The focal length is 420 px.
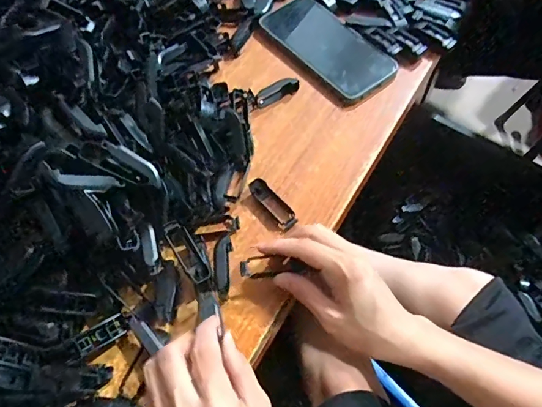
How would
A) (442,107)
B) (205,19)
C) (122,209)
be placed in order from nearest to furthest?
(122,209), (205,19), (442,107)

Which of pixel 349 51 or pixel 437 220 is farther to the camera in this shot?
pixel 437 220

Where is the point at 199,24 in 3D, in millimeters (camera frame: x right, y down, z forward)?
(-81, -204, 483)

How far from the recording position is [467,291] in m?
0.40

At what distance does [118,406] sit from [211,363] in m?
0.09

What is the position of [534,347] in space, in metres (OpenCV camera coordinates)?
(0.234, 0.128, 0.368)

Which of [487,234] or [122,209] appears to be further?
[487,234]

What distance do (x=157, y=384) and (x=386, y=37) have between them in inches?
16.42

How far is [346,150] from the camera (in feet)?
1.38

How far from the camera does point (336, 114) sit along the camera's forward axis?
442 mm

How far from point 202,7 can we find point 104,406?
42.0 cm

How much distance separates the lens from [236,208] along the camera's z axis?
1.281 feet

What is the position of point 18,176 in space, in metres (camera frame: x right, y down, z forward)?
(-0.184, -0.020, 0.314)

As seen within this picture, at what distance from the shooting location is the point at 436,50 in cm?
46.9

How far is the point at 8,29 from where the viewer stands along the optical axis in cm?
37.1

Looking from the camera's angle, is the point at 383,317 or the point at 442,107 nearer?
the point at 383,317

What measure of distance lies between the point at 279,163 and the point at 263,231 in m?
0.07

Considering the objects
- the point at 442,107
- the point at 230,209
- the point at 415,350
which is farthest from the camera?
the point at 442,107

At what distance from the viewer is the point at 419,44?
18.37 inches

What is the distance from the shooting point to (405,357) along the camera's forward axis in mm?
299

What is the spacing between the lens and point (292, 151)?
422 mm

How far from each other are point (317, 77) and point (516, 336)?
1.062 ft

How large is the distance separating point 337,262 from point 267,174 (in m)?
0.14
